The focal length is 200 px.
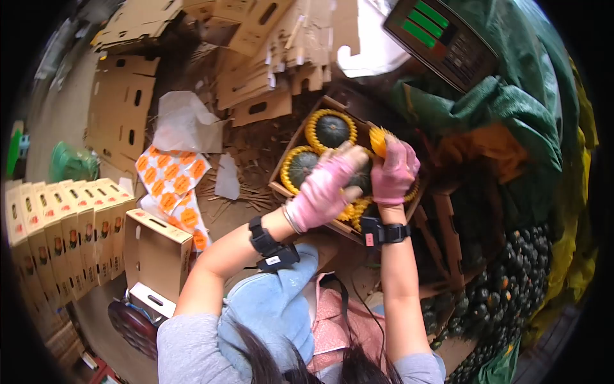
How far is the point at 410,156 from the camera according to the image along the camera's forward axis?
0.306 meters

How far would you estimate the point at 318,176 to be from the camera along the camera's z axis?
1.027 ft

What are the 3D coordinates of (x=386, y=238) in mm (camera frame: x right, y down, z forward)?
(158, 84, 339)

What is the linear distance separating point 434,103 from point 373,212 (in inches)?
10.06

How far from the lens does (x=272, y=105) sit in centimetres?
38.1

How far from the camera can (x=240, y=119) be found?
1.520ft

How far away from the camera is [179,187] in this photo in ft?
1.509

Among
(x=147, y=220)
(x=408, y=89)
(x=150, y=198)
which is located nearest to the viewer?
(x=408, y=89)

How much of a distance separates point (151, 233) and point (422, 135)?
77.1 cm

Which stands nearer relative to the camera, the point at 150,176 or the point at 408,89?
the point at 408,89

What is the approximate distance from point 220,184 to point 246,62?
0.338m

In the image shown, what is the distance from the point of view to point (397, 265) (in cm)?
31.1

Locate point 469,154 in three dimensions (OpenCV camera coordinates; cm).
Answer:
(44.1, -10.6, 37.0)

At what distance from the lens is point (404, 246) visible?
1.052ft

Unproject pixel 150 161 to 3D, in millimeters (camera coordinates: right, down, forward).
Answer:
(-481, -105, 474)

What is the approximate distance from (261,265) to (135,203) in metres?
0.552

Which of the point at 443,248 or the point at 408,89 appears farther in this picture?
the point at 443,248

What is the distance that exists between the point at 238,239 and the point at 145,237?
1.333 ft

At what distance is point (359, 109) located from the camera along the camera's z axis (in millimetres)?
453

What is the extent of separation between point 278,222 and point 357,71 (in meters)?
0.334

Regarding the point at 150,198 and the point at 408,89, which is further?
the point at 150,198

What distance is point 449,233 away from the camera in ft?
1.230

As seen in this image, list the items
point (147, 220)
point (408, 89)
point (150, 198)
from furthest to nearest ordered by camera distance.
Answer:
point (150, 198)
point (147, 220)
point (408, 89)
